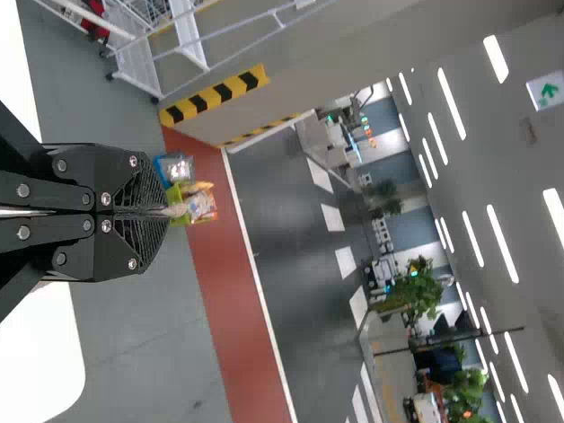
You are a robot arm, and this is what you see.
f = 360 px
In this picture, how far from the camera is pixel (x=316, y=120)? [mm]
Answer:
Looks like 7043 mm.
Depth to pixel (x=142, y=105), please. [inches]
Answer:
Roughly 89.7 in from the viewpoint.
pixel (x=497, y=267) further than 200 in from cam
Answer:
Yes
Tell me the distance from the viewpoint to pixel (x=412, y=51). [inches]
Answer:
The depth is 93.1 in.
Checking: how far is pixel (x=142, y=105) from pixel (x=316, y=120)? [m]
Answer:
Straight line: 5.147 m.
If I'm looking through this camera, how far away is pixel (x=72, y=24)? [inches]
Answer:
It's 74.7 in away.
